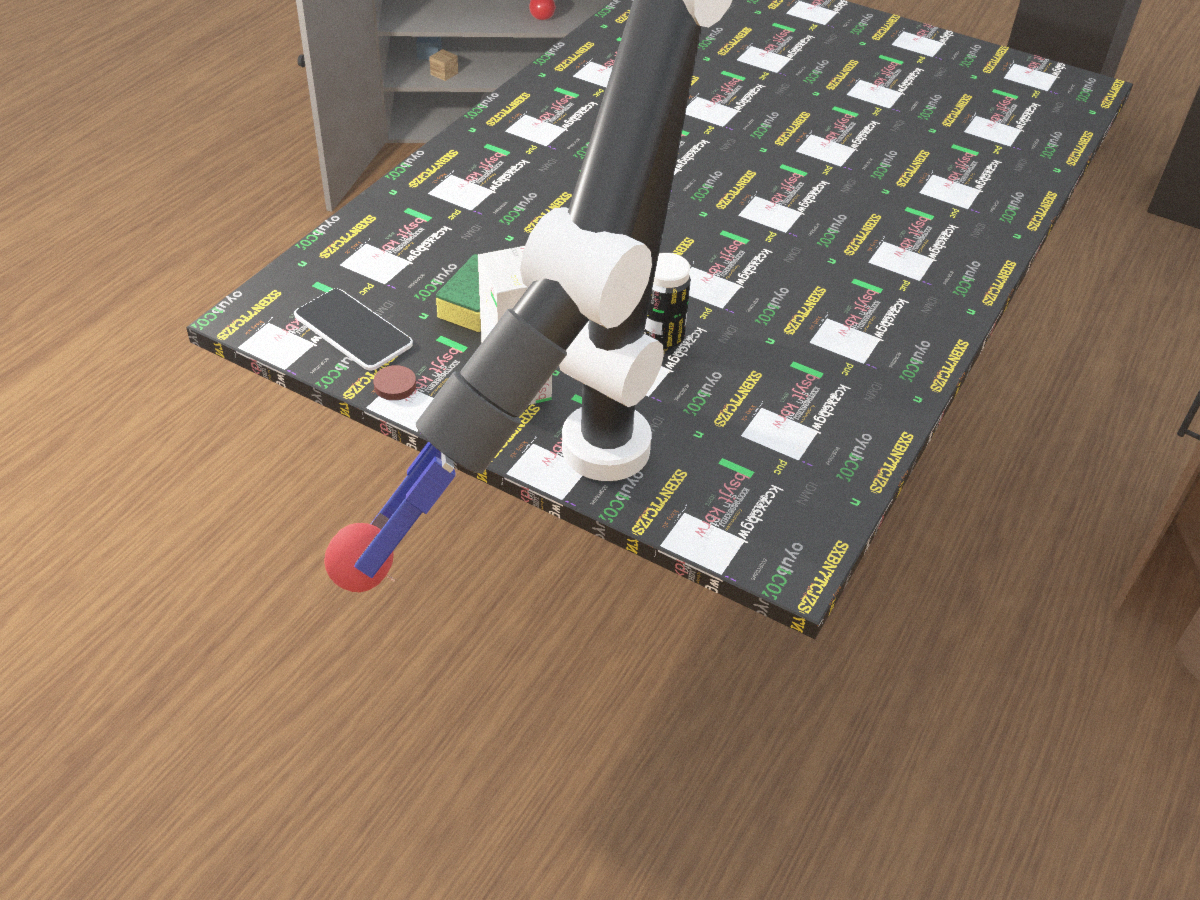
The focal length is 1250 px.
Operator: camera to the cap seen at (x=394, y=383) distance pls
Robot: 157 centimeters
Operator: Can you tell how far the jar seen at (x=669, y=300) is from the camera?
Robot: 159 centimeters
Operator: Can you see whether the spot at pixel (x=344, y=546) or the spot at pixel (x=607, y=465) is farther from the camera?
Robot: The spot at pixel (x=607, y=465)
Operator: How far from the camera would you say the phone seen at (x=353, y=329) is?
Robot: 165 centimeters
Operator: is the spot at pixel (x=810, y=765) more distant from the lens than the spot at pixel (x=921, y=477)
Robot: No
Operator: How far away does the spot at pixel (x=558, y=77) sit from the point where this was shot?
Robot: 213 centimeters
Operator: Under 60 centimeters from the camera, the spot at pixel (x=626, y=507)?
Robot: No
